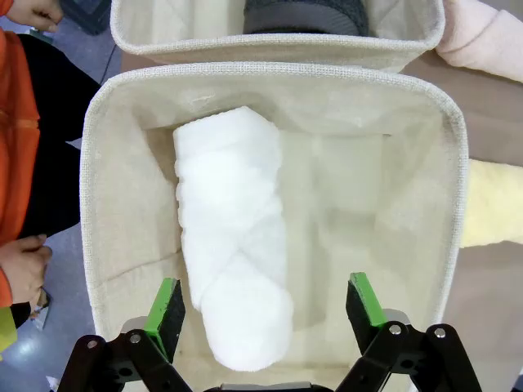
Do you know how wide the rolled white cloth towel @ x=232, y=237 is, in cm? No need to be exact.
My estimate is 8cm.
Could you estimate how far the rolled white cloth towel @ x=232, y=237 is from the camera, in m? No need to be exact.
It's about 0.22m away.
